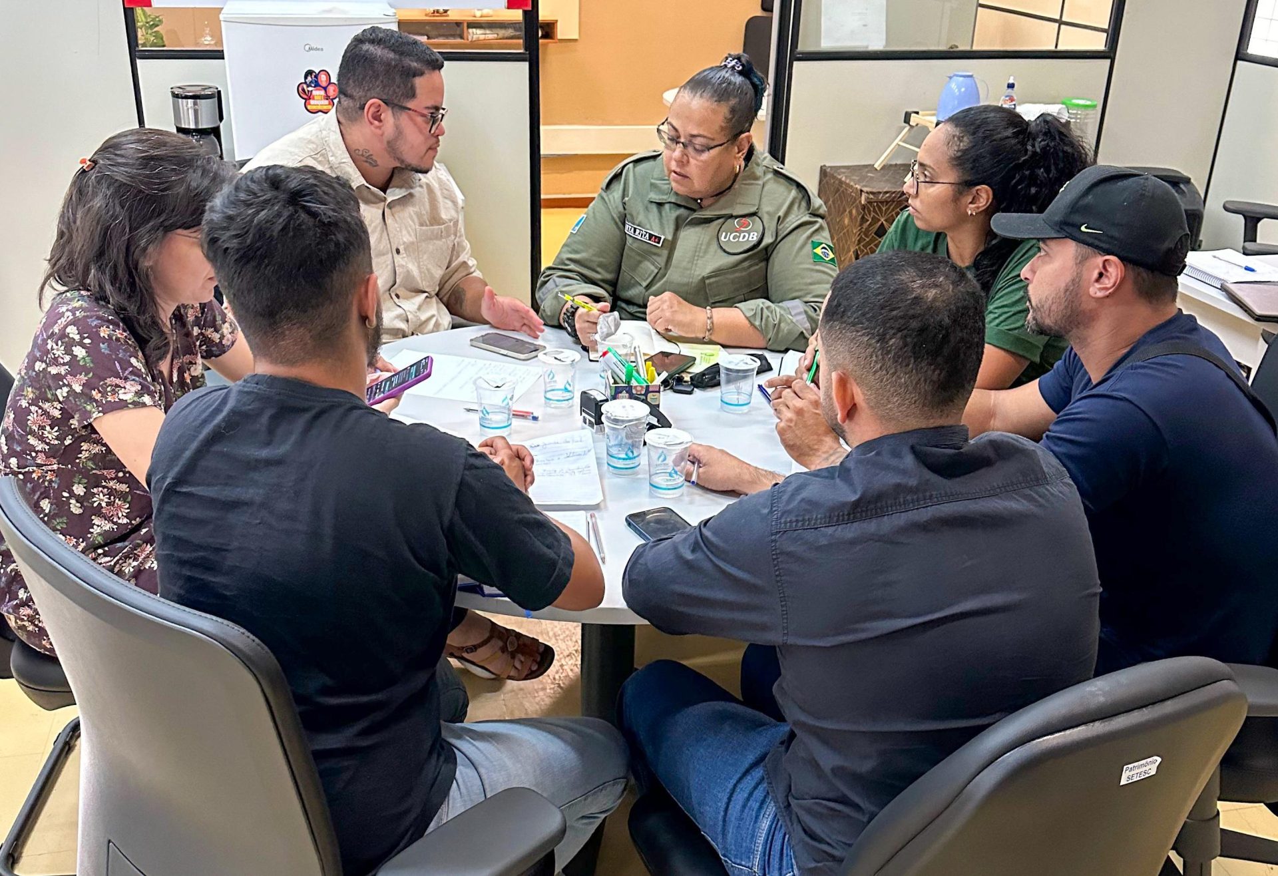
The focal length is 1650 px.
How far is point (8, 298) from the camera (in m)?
3.70
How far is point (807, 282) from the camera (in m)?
2.85
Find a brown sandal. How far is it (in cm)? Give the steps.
Location: (505, 650)
Edge pixels: (445, 651), (554, 656)
Size in the image = √((554 − 445)² + (656 − 651)²) = 109 px
True size ≈ 17.4 cm
Depth = focal length × true size / size in the image = 1650 × 17.4 / 109 = 263.4 cm
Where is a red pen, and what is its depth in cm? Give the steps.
Location: (511, 413)
Edge pixels: (464, 407), (540, 417)
Size in the image = √((540 − 464)² + (417 − 407)²) = 77 px
True size ≈ 11.1 cm
Depth = focal length × true size / size in the image = 1650 × 11.1 / 77 = 237.9 cm
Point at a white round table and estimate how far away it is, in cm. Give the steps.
Location: (616, 491)
Edge pixels: (486, 326), (632, 667)
Size in the image = √((632 − 486)² + (667 − 326)²) = 371 px
True size ≈ 53.8 cm
Depth = focal length × true size / size in the image = 1650 × 53.8 / 371 = 239.3 cm
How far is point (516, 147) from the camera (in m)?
3.79
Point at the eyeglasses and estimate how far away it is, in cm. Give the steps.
Location: (687, 145)
Edge pixels: (657, 137), (734, 140)
Size in the image = √((734 − 657)² + (140 − 137)²) = 77 px
True size ≈ 13.3 cm
Depth = focal length × true size / size in the image = 1650 × 13.3 / 77 = 285.0 cm
